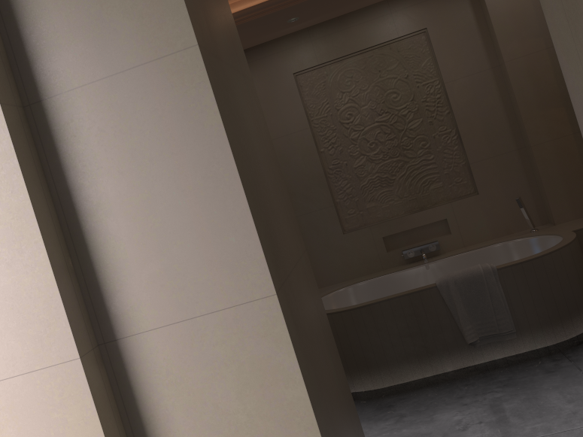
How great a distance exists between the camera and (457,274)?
13.6ft

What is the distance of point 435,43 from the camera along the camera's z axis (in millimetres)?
5069

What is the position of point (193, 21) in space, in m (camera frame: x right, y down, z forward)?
(-0.24, -0.49, 1.62)

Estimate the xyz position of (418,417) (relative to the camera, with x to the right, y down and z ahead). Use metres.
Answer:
(0.68, 1.07, 3.67)

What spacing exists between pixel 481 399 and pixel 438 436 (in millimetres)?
429

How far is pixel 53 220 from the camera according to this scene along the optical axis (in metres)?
1.64

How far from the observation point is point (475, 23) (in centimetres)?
502

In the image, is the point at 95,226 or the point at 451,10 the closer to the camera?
the point at 95,226

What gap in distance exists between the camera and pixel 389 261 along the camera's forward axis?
5255mm

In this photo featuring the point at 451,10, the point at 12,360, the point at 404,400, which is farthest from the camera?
the point at 451,10

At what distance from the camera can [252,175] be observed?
178 centimetres

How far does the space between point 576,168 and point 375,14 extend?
1860 millimetres

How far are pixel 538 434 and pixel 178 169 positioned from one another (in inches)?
90.0

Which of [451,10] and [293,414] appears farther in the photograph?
[451,10]

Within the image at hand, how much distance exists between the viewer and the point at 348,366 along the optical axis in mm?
4344

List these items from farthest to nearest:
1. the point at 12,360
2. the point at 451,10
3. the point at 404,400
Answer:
the point at 451,10, the point at 404,400, the point at 12,360

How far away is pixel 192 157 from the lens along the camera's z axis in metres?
1.62

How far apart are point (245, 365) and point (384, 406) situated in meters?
2.51

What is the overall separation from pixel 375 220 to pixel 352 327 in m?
1.22

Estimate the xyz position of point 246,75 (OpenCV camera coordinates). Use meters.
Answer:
(-0.15, -0.49, 2.25)

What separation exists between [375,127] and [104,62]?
3764 millimetres

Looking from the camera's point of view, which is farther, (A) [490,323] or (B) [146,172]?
(A) [490,323]

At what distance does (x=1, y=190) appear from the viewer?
1.56 metres
